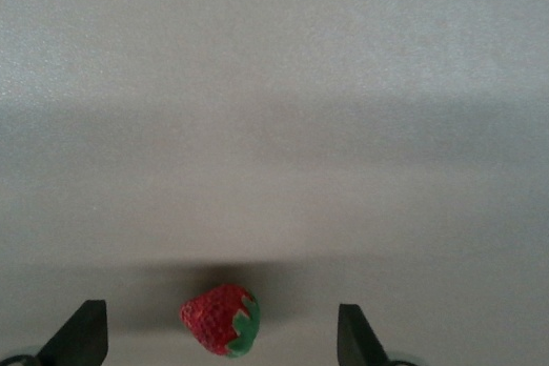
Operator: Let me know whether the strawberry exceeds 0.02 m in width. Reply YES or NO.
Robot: YES.
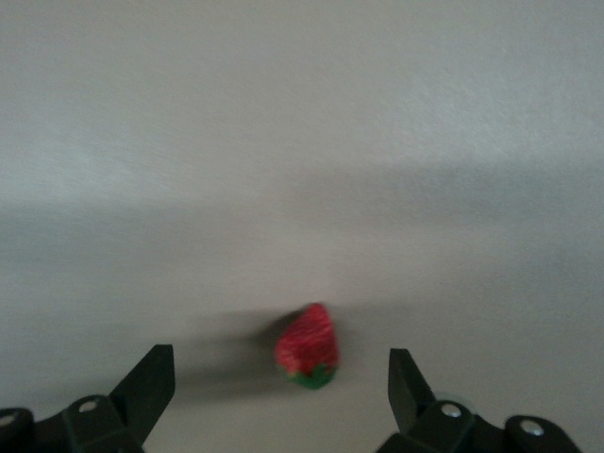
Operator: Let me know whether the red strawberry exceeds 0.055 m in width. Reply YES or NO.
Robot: NO.
